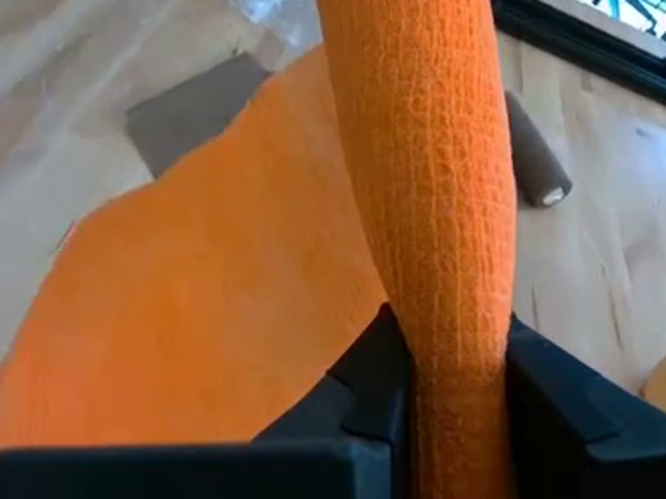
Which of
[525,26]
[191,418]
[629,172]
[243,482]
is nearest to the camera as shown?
[243,482]

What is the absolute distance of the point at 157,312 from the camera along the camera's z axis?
21.4 cm

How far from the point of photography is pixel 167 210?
230mm

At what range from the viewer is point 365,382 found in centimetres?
7.3

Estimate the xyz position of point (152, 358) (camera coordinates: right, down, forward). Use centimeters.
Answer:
(-6.3, 3.9, 20.8)

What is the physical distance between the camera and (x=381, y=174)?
3.37 inches

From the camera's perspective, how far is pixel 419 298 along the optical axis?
8.2 centimetres

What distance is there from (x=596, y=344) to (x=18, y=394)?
1.033 ft

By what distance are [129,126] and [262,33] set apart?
0.488ft

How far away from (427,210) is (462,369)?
24 mm

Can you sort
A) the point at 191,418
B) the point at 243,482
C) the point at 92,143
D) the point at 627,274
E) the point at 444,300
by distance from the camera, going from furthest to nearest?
1. the point at 627,274
2. the point at 92,143
3. the point at 191,418
4. the point at 444,300
5. the point at 243,482

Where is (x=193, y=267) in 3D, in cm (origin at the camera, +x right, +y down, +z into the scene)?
(-5.2, 0.7, 21.9)

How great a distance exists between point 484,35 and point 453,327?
47 mm

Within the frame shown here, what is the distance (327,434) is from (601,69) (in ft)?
2.111

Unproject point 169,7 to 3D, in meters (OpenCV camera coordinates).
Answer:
(-0.121, -0.181, 0.426)

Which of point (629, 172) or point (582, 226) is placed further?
point (629, 172)

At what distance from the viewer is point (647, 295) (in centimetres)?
39.5

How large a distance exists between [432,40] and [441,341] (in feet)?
0.149

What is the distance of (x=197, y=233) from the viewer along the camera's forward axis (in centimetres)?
22.3

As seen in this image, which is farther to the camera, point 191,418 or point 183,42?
point 183,42

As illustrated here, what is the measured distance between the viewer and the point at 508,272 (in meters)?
0.084

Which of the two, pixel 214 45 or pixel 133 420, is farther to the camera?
pixel 214 45

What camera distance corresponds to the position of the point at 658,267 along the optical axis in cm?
41.7
